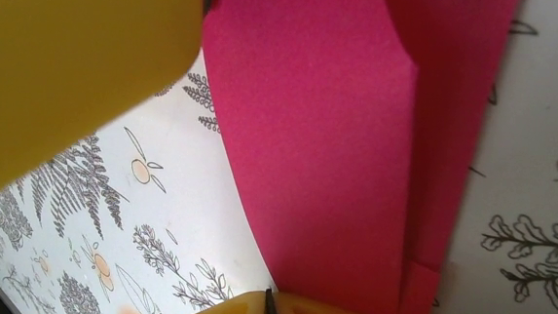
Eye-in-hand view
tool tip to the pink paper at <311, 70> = 5.9 cm.
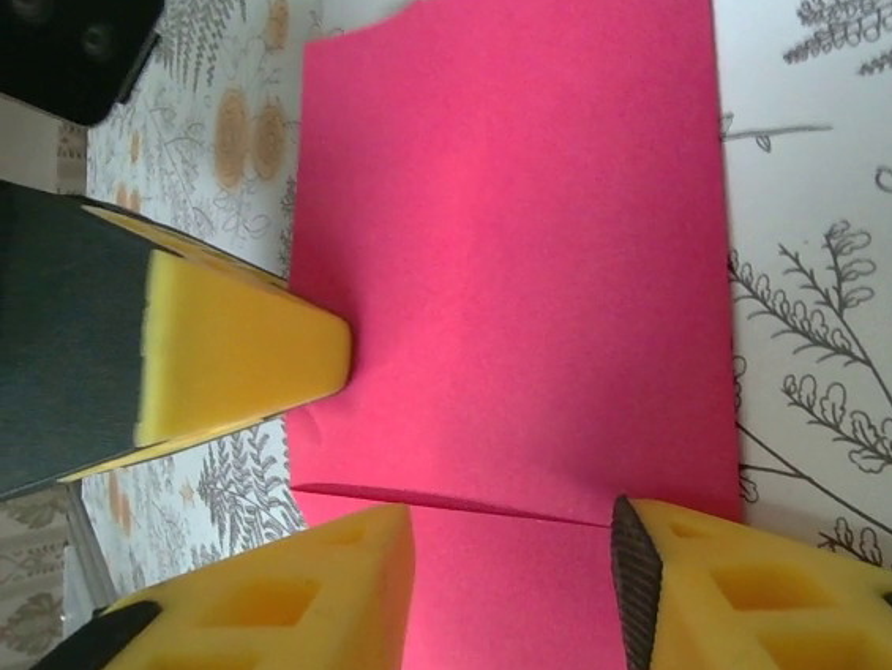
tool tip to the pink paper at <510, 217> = 5.6 cm.
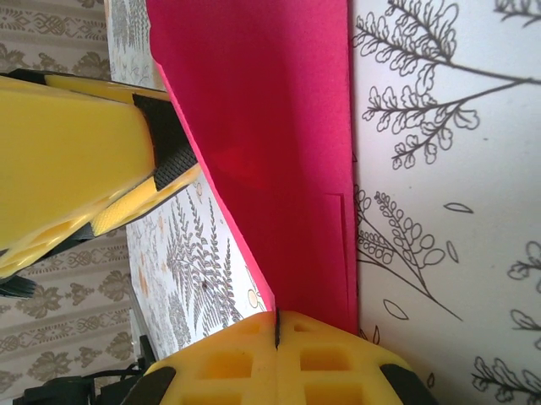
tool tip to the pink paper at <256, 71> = 7.1 cm.
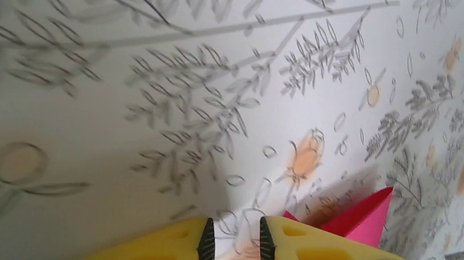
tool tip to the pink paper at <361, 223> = 6.7 cm.
